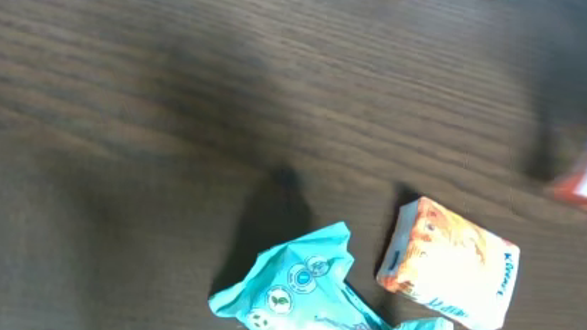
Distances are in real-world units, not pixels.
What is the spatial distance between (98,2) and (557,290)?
347mm

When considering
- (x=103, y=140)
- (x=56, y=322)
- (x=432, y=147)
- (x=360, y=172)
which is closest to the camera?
(x=56, y=322)

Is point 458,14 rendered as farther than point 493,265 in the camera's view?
Yes

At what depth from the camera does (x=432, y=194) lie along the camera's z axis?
30.3 centimetres

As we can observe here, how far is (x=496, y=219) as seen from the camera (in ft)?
1.030

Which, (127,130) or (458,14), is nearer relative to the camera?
(127,130)

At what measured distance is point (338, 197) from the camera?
28.0 centimetres

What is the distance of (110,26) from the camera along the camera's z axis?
269 millimetres

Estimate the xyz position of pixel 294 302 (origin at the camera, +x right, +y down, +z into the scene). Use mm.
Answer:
(1, 63, 206)

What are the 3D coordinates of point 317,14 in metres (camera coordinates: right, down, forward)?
(0.016, -0.101, 0.322)

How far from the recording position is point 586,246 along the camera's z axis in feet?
1.089

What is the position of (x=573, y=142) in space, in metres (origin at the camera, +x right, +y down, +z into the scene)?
(0.218, -0.017, 0.363)

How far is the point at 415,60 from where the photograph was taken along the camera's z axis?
337mm

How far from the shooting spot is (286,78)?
0.296 metres

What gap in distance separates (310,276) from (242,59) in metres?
0.147

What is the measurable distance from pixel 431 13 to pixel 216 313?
0.886 feet

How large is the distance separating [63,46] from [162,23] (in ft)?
0.190

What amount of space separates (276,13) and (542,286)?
25.5cm

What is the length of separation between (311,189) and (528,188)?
16.7 centimetres

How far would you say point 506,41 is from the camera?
1.232ft

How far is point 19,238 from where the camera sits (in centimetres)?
21.6

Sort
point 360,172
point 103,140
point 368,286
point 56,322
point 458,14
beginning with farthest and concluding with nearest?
point 458,14 > point 360,172 > point 368,286 > point 103,140 > point 56,322

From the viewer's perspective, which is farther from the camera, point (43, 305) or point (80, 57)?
point (80, 57)
